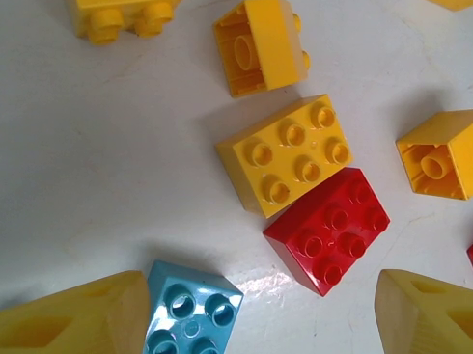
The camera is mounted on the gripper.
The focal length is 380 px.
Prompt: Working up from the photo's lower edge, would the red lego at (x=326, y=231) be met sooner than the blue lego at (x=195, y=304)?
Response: no

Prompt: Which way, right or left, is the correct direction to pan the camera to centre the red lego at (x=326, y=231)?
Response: right

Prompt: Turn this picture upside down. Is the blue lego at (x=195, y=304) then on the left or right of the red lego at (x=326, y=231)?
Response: right

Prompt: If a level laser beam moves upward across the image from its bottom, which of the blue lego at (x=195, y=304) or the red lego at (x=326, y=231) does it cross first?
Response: the blue lego

